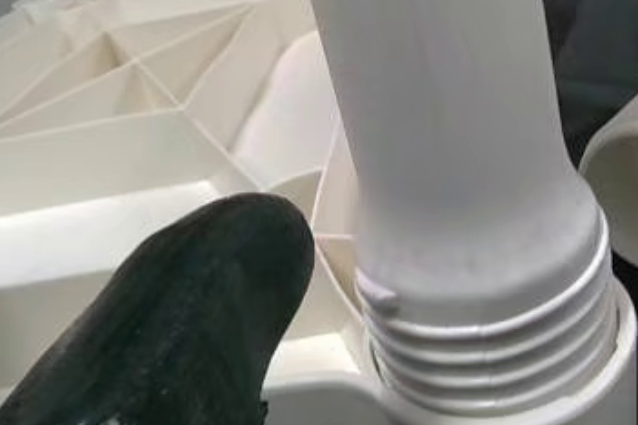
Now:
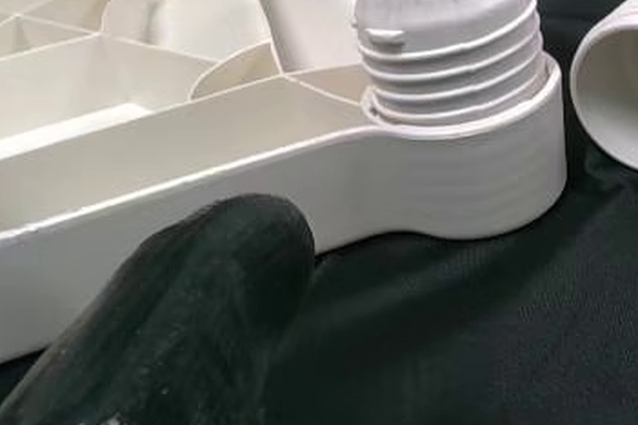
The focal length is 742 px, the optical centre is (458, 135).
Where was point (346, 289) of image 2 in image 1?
hidden
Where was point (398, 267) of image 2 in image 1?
hidden
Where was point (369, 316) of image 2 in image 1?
hidden
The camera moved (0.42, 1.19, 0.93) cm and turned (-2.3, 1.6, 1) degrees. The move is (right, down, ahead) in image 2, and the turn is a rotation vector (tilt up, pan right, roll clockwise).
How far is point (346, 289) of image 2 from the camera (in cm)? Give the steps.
Same point in image 1: hidden, so can't triangulate
Depth by eye ≈ 19.1 cm
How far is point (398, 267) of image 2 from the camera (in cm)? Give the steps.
Same point in image 1: hidden, so can't triangulate
Depth by eye ≈ 19.6 cm
